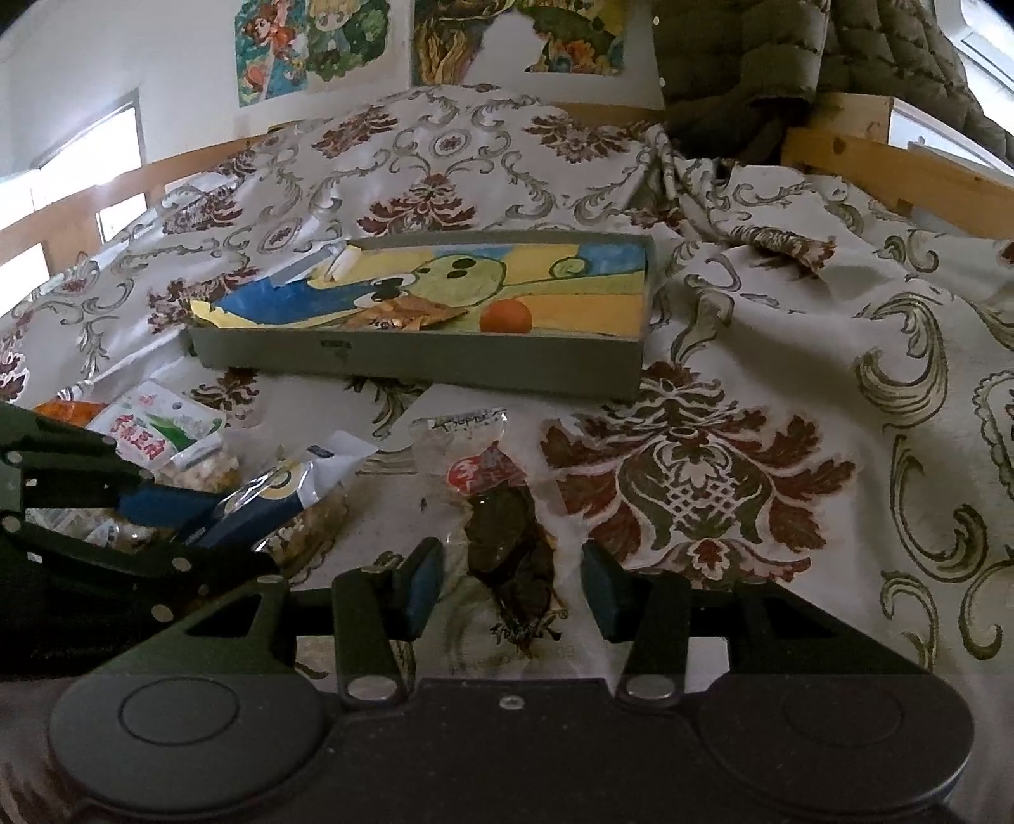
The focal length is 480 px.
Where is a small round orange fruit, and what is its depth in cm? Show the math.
Position in the image: (505, 315)
Edge pixels: (481, 315), (532, 316)
Span in the image = sqrt((532 - 481)^2 + (316 - 315)^2) = 51 px
Physical span ≈ 3.3 cm
Depth = focal length * physical span / span in the image = 480 * 3.3 / 51 = 31.1 cm
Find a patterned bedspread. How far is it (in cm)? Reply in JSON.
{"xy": [818, 430], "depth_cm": 21.3}
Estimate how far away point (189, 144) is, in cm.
104.2
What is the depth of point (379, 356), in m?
0.275
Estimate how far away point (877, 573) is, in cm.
15.4
